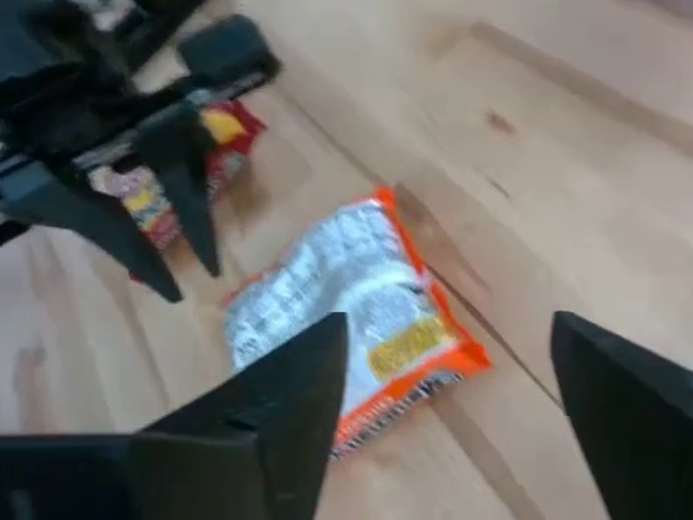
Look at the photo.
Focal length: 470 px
Query: Is the packet at x=352, y=269 beyond where the jaws end up after a 4 cm advance along their pointing direction? (yes/no)
Result: Yes
Query: Measure the sideways offset of the packet at x=352, y=269 from the jaws. Measure in cm. Roughly is fine. Number only. Count right as positive.
Result: -4
